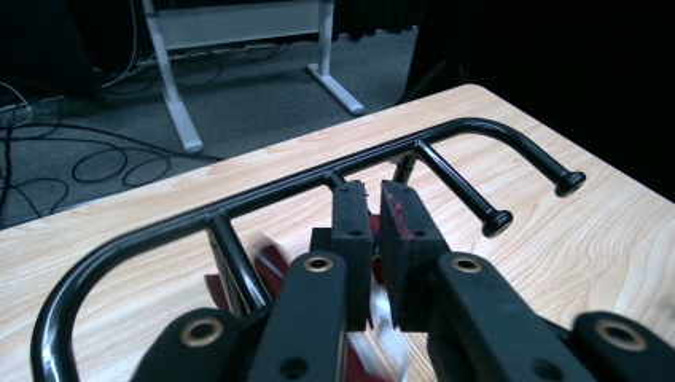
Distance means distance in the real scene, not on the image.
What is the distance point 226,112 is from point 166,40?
35.1cm

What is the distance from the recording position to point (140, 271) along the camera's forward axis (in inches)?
11.77

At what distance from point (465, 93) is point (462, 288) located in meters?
0.563

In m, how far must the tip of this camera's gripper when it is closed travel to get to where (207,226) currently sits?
0.052

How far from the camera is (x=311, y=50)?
78.66 inches

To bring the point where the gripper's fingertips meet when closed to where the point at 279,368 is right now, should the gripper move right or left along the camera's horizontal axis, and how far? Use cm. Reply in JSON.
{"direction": "left", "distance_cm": 1.8}

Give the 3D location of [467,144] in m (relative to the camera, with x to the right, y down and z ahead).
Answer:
(0.176, -0.065, 0.471)

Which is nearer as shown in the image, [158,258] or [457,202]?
[158,258]

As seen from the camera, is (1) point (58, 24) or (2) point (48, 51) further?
(2) point (48, 51)

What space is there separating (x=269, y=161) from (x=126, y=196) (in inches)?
6.04

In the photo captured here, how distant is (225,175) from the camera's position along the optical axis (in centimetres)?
38.7

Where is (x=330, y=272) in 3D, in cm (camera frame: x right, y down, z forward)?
(-0.1, 1.6, 6.9)

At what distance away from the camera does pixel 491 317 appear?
5.6cm

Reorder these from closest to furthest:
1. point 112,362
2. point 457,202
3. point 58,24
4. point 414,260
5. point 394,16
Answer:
point 414,260, point 112,362, point 457,202, point 58,24, point 394,16

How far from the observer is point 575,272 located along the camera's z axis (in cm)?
34.0

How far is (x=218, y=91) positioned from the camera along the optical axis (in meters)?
1.622

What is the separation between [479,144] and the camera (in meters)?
0.473

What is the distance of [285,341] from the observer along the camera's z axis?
52 millimetres

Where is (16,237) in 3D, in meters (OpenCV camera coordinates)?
(-0.290, 0.042, 0.310)

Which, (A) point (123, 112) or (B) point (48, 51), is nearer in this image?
(B) point (48, 51)

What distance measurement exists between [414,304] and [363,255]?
1.7 cm

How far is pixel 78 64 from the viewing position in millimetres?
1206

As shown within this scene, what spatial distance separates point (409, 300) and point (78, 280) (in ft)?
0.263

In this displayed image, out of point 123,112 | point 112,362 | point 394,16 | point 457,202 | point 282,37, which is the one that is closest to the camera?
point 112,362

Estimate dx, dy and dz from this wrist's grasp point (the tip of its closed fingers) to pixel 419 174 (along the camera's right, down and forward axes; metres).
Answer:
(0.089, -0.023, 0.308)

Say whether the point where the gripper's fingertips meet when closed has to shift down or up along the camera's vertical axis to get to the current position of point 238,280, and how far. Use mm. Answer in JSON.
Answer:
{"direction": "down", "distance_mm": 19}

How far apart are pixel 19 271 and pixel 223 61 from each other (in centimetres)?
173.9
